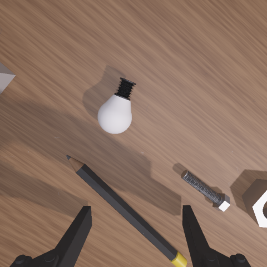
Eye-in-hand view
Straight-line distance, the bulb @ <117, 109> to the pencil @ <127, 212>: 8.0 cm.
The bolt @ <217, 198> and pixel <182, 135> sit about 5.6 cm from each other.
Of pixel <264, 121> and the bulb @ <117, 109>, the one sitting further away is pixel <264, 121>.
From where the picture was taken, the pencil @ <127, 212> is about 15.8 cm away.
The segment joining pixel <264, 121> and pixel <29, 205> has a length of 19.5 cm.
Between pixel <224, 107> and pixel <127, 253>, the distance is 14.4 cm.
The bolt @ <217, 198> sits 15.4 cm from the camera.
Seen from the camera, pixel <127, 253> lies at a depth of 17.6 cm.
